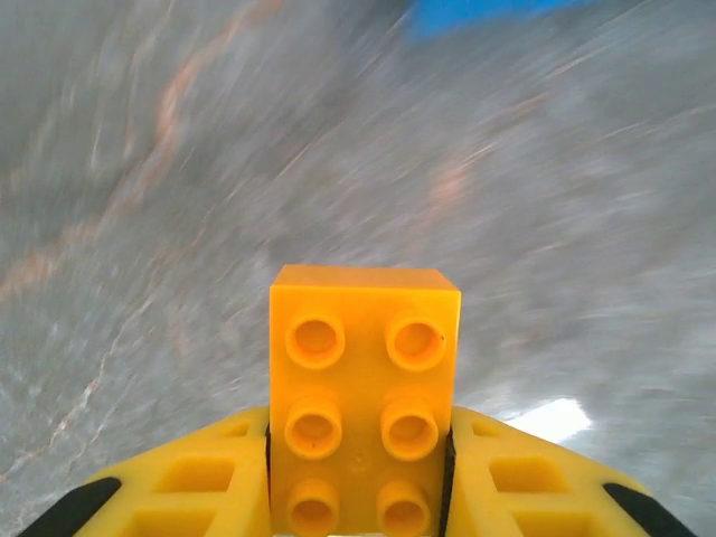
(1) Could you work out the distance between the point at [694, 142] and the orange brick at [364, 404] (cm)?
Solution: 20.4 cm
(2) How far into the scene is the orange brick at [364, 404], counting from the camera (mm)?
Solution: It's roughly 76 mm from the lens.
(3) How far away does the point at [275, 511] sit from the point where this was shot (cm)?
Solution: Looks like 6.1 cm.
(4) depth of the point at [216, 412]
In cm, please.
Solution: Somewhere near 17.4 cm.
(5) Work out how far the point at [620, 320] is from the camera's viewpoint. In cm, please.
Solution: Roughly 19.1 cm from the viewpoint.
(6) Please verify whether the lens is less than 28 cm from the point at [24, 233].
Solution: yes
